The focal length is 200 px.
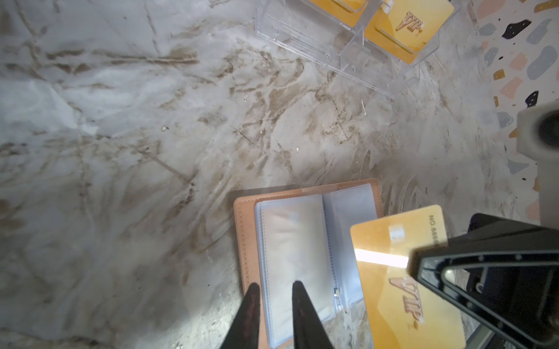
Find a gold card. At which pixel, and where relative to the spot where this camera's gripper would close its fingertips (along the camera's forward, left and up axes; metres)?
(393,241), offset (0.021, -0.070, 0.017)

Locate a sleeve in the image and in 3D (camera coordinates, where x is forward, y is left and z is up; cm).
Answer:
(290,241), at (14.8, -1.1, -4.3)

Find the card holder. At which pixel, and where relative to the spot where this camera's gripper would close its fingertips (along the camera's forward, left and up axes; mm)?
(244, 241), offset (39, 21, 12)

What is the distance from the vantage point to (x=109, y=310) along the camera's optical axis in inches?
4.08

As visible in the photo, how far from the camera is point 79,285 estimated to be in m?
0.099

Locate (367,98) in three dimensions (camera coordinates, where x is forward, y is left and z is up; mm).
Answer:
(232, -109, 92)

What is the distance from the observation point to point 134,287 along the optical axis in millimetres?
110

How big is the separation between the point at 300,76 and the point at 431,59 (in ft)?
0.964

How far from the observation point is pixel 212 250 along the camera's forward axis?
131 millimetres

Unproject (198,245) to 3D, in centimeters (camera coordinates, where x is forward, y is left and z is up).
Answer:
(12.8, 5.0, -3.9)

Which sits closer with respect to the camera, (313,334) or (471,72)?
(313,334)

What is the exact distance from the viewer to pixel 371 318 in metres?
0.121

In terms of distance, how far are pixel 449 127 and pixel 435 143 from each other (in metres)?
0.062

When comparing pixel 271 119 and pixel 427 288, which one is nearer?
pixel 427 288

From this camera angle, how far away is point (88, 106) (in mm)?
110

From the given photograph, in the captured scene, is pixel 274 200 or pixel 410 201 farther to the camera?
pixel 410 201

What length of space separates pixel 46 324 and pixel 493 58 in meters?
0.873

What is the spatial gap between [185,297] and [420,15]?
31.0 cm

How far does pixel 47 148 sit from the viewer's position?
10.0 centimetres

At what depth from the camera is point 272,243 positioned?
0.141 m
